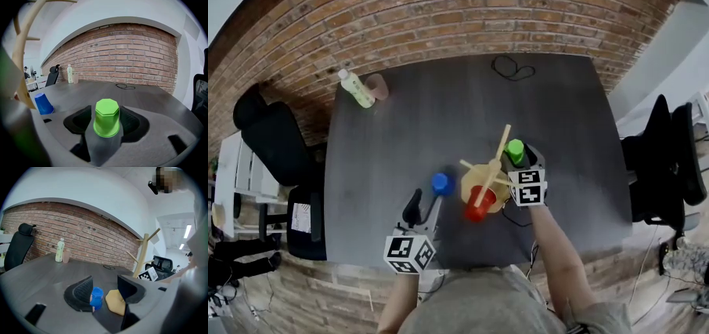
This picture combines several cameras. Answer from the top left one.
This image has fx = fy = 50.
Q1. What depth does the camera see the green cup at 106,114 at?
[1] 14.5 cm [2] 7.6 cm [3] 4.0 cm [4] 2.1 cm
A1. 2

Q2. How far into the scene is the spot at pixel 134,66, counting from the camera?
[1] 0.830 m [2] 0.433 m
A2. 2

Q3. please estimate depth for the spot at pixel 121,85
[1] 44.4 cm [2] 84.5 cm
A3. 1

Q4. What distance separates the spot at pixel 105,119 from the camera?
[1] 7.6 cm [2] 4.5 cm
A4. 1

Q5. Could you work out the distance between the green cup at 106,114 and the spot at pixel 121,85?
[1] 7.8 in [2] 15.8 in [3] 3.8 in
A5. 2

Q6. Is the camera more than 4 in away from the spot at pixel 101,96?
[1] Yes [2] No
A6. 1

